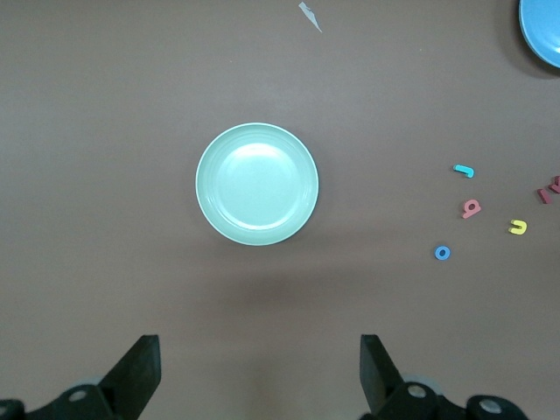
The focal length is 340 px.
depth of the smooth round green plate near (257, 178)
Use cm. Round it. 56 cm
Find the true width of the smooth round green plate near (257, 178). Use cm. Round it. 20 cm
